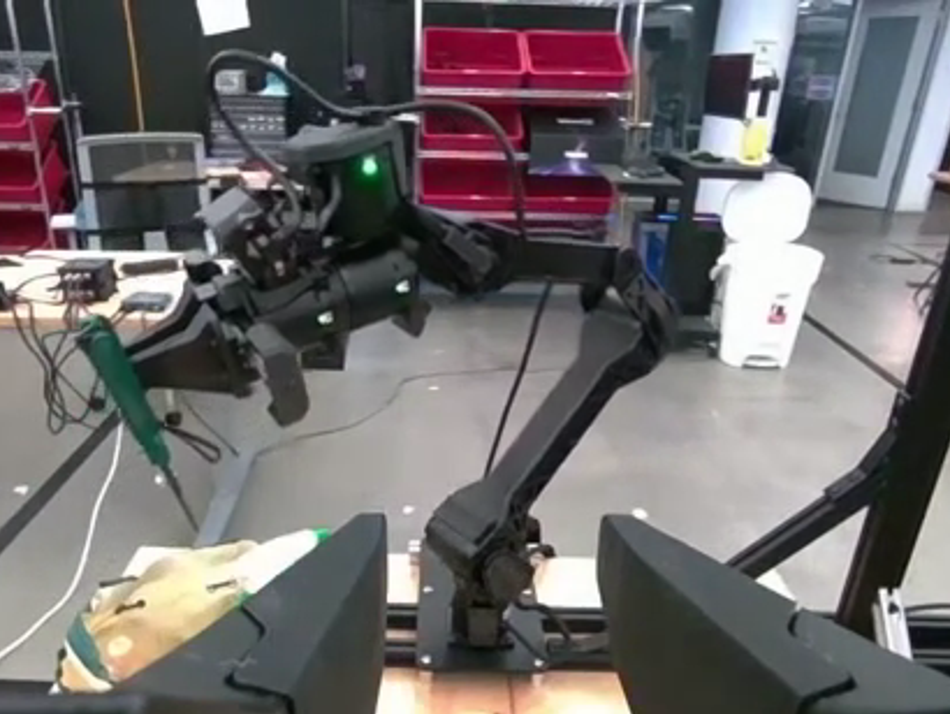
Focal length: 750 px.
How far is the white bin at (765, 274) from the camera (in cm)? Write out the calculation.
Physical size ≈ 89.9 cm
Edge pixels: (753, 364), (783, 174)
Size in pixels = √((783 - 753)² + (364 - 174)²) = 192 px
Distance from the camera = focal length × physical size / size in pixels = 750 × 89.9 / 192 = 351.2 cm
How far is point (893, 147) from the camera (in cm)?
524.9
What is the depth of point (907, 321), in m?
4.450
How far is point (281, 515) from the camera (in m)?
2.538
